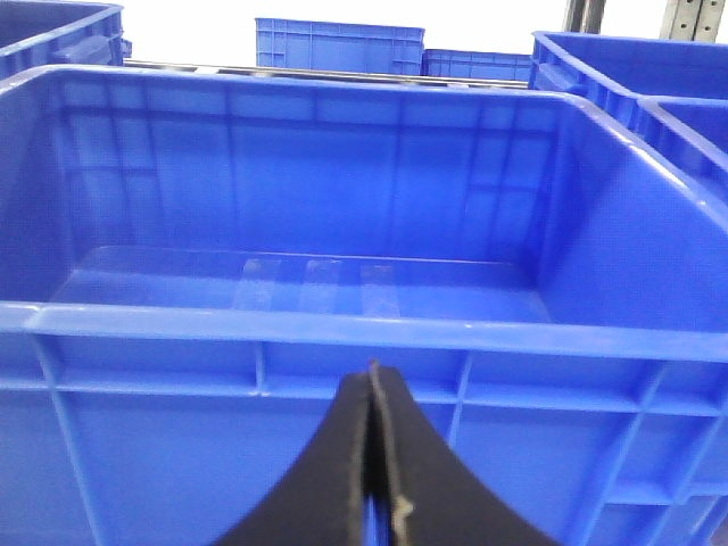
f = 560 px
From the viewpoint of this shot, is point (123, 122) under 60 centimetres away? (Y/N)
Y
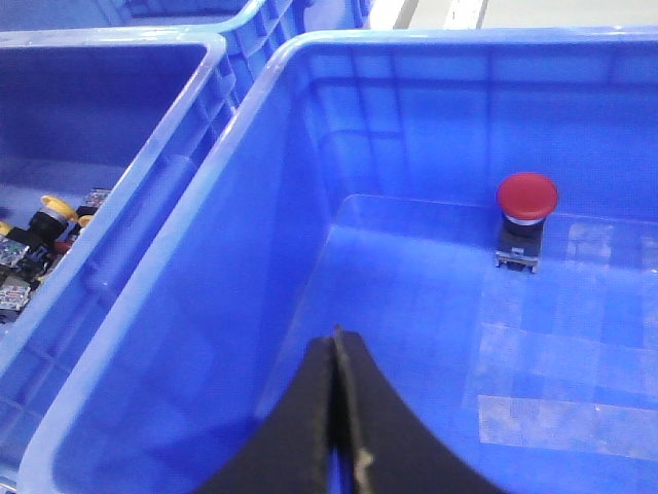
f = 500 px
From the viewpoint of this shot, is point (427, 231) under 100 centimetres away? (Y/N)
Y
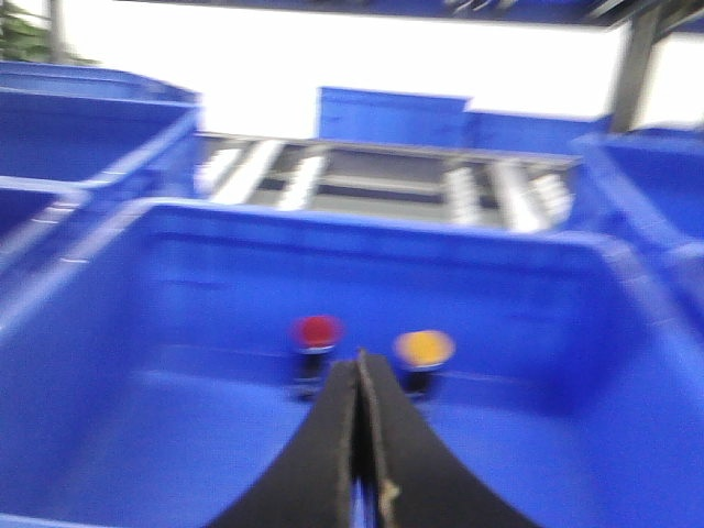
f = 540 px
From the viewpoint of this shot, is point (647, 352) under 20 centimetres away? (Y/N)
N
